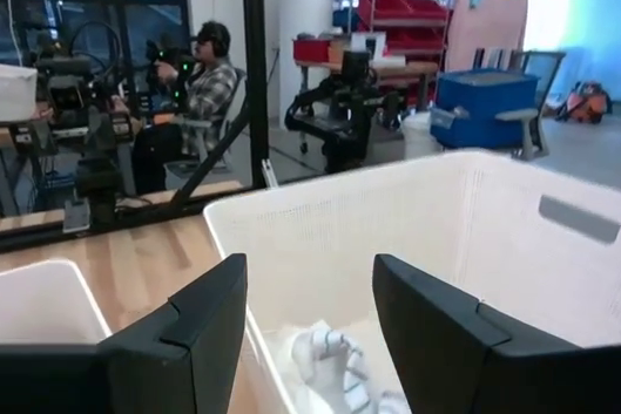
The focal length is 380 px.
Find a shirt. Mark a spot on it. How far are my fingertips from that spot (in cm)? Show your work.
Where the fingertips would meet: at (313, 273), depth ≈ 11.0 cm
Shirt: at (210, 89), depth ≈ 226.6 cm
Ahead = object depth - fingertip depth = 226.6 - 11.0 = 215.6 cm
Right of the fingertips ≈ -41.4 cm
Down from the fingertips ≈ -72.0 cm
Total distance = √(ahead² + right² + down²) = √(215.6² + (-41.4)² + (-72.0)²) = 231.0 cm
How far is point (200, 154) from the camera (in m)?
2.488
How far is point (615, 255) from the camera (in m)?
0.360
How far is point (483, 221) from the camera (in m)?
0.493
